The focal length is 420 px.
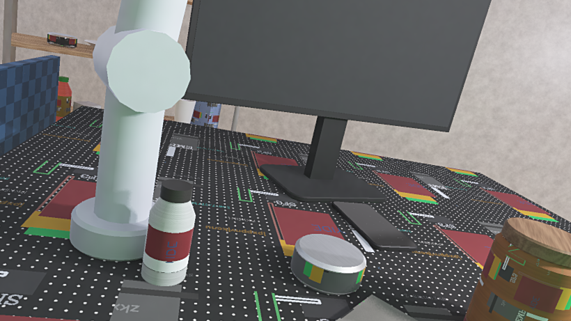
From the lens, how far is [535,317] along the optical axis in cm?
39.1

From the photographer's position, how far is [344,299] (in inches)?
18.33

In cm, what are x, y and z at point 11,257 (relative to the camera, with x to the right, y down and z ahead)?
(-26.7, 9.4, 41.1)

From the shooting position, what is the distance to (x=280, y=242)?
1.852 ft

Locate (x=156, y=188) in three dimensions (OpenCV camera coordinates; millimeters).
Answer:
(-198, 43, 650)

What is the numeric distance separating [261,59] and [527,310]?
1.634 ft

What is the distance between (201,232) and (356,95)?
1.361 feet

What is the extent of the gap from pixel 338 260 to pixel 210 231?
17.6 cm

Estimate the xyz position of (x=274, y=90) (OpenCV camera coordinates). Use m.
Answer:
(-0.020, -0.118, 0.720)

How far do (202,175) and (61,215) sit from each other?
275 millimetres

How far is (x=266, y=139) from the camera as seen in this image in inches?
43.99

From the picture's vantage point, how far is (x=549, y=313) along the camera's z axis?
38.7 centimetres

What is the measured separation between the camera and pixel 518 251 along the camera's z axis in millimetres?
398

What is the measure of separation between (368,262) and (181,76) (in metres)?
0.338

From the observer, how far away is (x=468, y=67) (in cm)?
91.7

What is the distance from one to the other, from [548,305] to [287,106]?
0.482 metres

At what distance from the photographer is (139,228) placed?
44.8 centimetres

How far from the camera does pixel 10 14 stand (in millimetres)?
1175
